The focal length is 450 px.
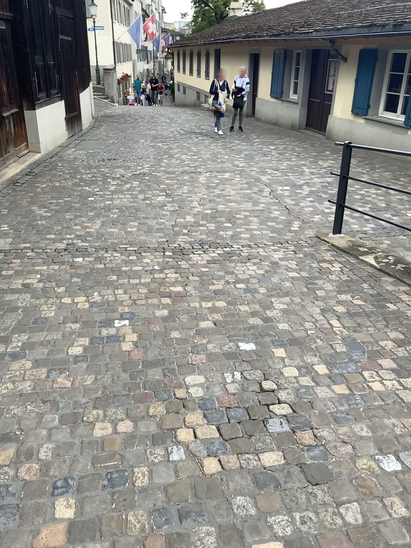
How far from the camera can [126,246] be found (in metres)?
4.48

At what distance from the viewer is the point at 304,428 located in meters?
2.06

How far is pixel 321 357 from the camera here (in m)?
2.65

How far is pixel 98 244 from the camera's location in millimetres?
4508

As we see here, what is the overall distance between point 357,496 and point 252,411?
61 centimetres

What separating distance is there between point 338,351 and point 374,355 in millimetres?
207

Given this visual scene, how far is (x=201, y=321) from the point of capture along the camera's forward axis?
3072 mm

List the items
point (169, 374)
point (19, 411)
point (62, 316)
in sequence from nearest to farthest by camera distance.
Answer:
point (19, 411) → point (169, 374) → point (62, 316)

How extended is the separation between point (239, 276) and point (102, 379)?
1.72 meters

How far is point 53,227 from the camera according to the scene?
4.97m

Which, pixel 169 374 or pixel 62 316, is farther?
pixel 62 316

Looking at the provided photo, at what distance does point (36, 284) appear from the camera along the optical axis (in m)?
3.55

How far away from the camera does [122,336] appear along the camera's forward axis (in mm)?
2859

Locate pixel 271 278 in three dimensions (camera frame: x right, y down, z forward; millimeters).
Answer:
(560, 86, 3789)

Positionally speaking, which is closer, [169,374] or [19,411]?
[19,411]

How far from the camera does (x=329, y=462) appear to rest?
1861 mm

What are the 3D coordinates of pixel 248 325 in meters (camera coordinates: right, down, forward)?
(0.29, 0.38, 3.02)

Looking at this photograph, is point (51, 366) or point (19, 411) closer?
point (19, 411)

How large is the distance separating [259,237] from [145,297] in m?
1.89

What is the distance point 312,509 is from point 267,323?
4.87 feet

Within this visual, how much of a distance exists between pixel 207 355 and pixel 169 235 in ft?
7.79

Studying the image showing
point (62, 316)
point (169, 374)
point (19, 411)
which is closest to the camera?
point (19, 411)

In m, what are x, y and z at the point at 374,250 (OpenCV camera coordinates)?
(1.70, -0.18, 4.53)
